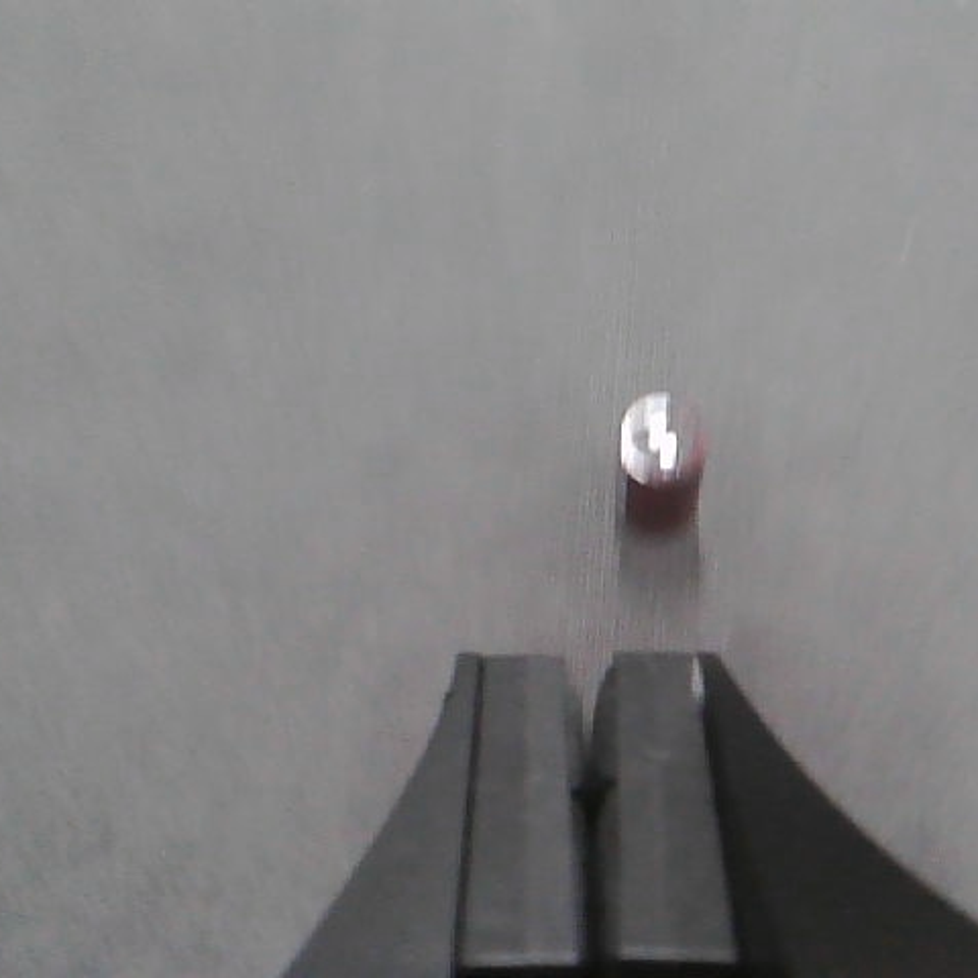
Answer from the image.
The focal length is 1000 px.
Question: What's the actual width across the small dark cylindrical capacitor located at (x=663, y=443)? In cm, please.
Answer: roughly 2.9 cm

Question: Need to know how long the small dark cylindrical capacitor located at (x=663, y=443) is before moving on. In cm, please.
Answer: roughly 5.0 cm

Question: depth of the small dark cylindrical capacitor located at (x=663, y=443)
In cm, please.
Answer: roughly 35.9 cm

